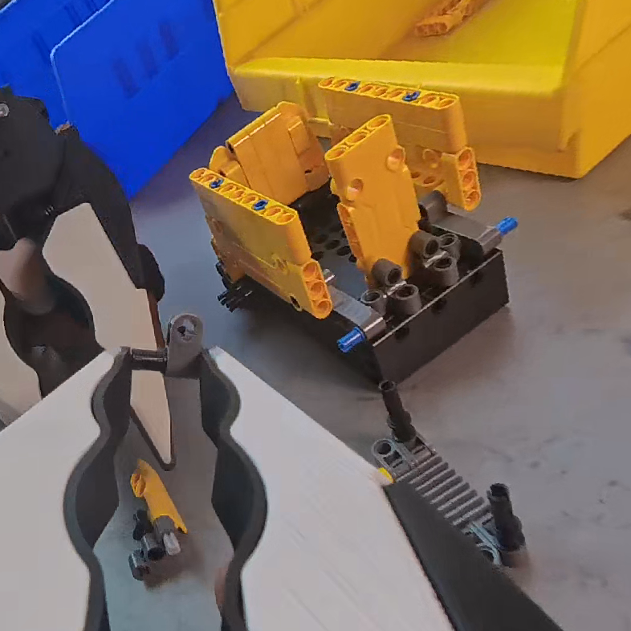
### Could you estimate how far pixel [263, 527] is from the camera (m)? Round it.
Roughly 0.08 m.

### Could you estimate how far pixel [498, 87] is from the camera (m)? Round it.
Roughly 0.28 m.

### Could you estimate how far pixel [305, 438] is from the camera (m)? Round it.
Roughly 0.10 m.

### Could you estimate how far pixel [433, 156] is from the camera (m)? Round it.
Roughly 0.25 m.

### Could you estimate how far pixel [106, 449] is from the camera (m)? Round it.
Roughly 0.10 m.

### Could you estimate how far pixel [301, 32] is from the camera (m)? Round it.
Roughly 0.42 m.

